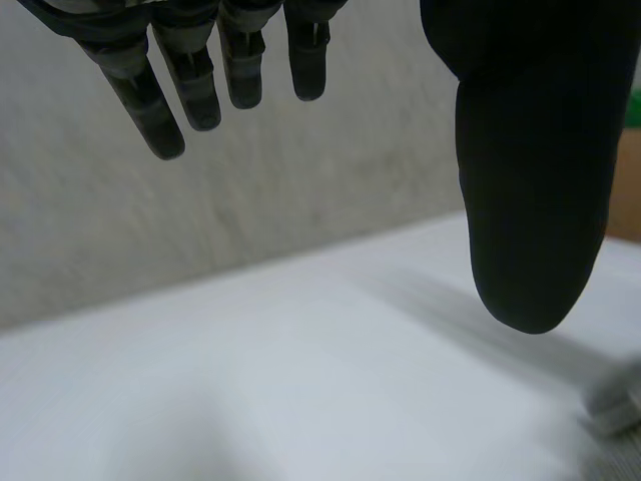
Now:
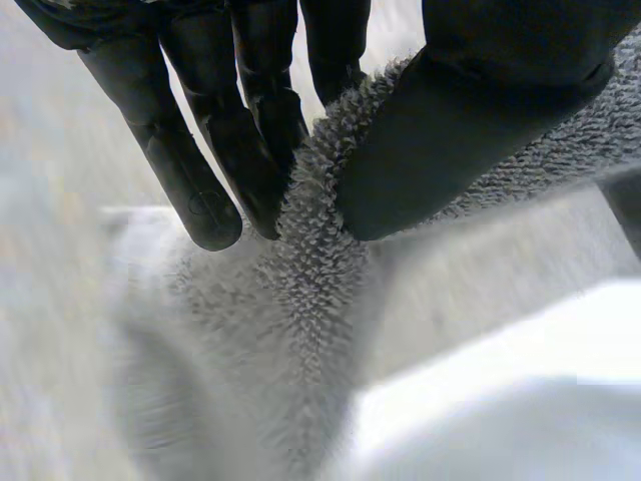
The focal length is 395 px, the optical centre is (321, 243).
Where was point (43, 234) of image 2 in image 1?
out of view
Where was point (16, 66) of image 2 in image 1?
out of view
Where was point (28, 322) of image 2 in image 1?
out of view
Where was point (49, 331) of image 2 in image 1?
out of view
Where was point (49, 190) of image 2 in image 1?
out of view
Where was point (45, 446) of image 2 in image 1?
out of view
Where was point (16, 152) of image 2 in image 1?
out of view
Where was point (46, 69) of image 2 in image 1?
out of view
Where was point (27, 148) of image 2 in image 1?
out of view
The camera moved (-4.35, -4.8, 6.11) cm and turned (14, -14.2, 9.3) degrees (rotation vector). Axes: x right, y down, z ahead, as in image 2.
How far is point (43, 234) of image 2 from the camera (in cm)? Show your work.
Match in image 1: out of view, so can't triangulate
Estimated depth ≈ 55.4 cm
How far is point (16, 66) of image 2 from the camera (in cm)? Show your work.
Match in image 1: out of view, so can't triangulate
Estimated depth ≈ 54.6 cm
